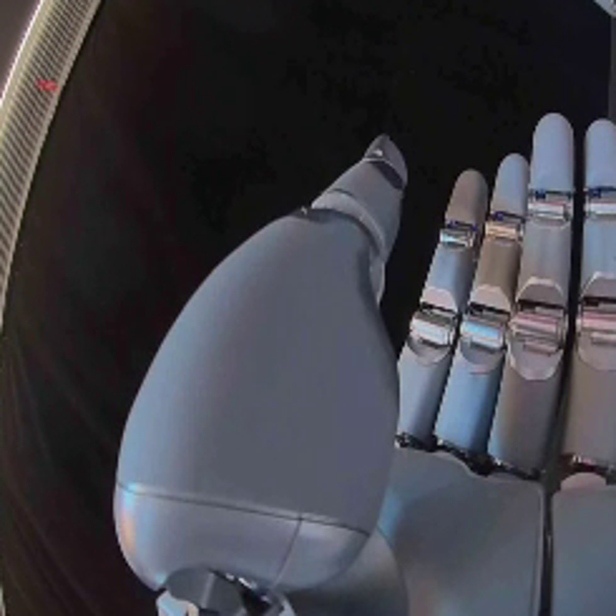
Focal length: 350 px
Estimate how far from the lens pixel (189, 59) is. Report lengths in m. 0.746m
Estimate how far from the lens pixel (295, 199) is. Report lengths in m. 0.625m
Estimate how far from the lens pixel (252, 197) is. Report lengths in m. 0.661m
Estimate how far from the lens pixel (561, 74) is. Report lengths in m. 0.438m
